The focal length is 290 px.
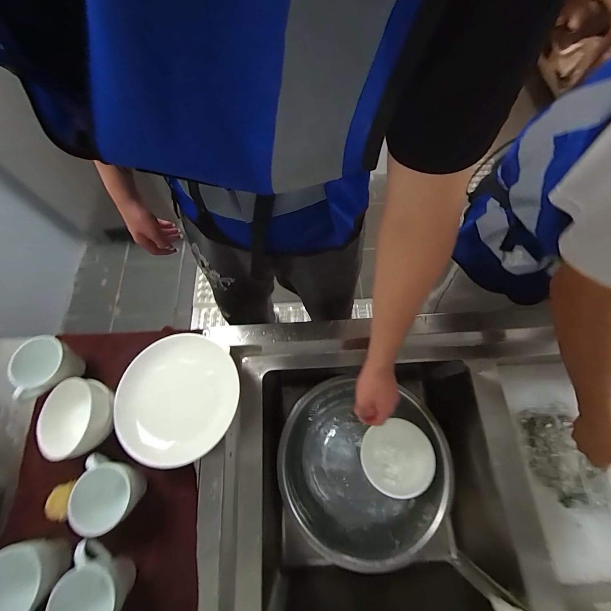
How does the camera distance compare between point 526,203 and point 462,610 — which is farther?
point 462,610

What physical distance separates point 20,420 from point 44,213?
1.131 metres

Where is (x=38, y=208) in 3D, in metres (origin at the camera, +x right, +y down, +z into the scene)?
(-1.125, -0.410, 1.231)

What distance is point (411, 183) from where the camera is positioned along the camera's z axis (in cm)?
26.3

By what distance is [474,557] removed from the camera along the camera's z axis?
22.09 inches

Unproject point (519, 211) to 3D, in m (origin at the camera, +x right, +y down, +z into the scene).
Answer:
(0.357, -0.157, 0.487)

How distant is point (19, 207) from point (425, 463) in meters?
2.074

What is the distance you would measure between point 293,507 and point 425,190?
61.7 centimetres

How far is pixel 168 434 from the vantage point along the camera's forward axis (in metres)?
0.429

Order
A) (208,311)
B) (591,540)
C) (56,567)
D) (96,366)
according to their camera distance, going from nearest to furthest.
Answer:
(56,567) → (96,366) → (591,540) → (208,311)

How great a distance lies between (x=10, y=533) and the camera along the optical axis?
1.346 feet

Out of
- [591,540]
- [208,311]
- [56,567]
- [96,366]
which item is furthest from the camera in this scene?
[208,311]

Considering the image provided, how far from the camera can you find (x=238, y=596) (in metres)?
0.433

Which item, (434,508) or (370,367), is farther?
(434,508)

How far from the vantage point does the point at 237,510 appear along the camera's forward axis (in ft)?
1.554

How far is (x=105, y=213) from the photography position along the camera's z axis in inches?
53.09

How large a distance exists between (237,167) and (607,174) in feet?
1.341

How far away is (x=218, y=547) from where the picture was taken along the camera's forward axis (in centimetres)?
44.3

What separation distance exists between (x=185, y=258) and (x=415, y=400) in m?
1.323

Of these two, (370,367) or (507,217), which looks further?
(507,217)

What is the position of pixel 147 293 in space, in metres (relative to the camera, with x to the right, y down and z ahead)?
(-0.792, -0.059, 1.463)

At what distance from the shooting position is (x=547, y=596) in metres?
0.423

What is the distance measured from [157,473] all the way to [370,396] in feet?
1.218
